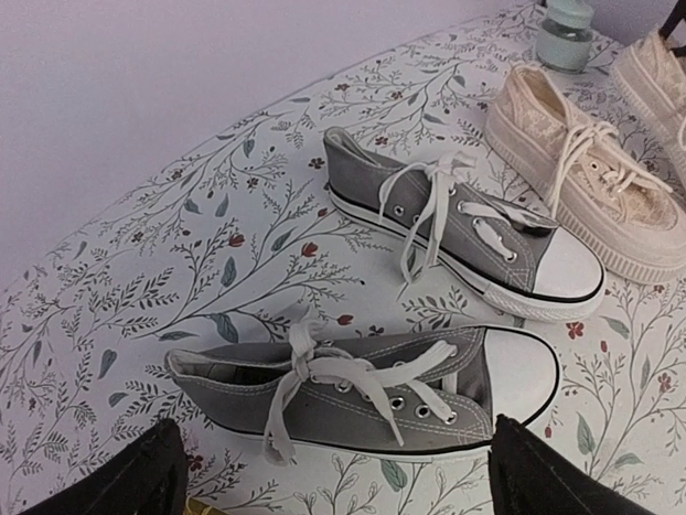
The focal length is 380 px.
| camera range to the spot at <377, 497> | 21.6 cm. |
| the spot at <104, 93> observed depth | 32.1 cm. |
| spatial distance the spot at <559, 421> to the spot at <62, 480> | 42.0 cm. |
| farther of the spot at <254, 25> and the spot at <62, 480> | The spot at <254, 25>. |
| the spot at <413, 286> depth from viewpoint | 29.6 cm. |
